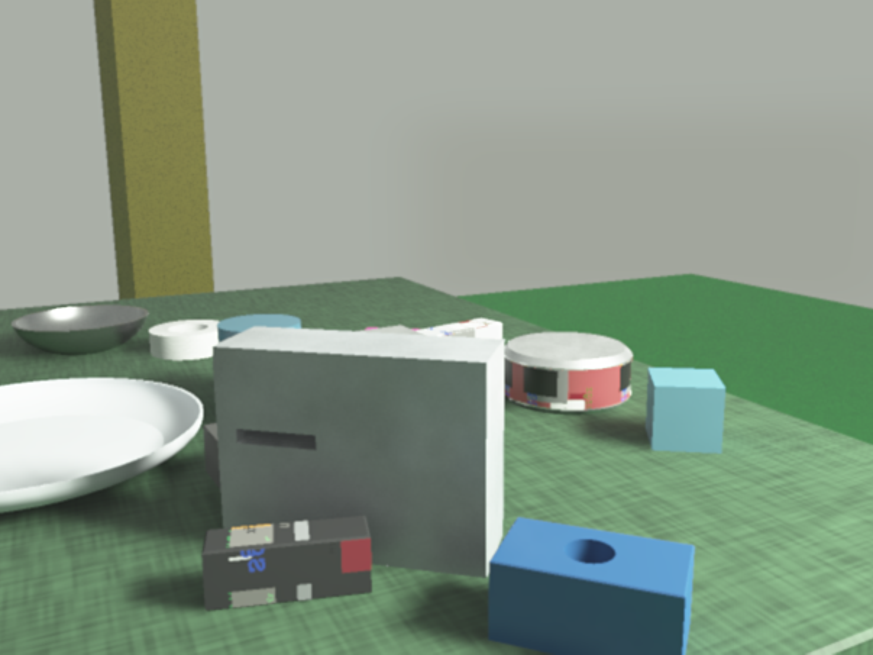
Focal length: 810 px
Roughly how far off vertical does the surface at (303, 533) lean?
90°
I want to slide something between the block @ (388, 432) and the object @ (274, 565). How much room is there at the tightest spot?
0.004 meters
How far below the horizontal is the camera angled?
13°
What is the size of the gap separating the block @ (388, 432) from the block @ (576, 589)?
0.013 meters
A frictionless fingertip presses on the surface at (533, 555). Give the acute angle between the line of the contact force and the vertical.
0°
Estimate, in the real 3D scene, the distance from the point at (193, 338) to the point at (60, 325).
0.149 meters
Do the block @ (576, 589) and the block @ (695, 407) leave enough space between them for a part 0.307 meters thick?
No
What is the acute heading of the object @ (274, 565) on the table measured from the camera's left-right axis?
11°
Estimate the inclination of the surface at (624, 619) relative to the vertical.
0°
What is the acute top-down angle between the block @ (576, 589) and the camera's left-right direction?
21°
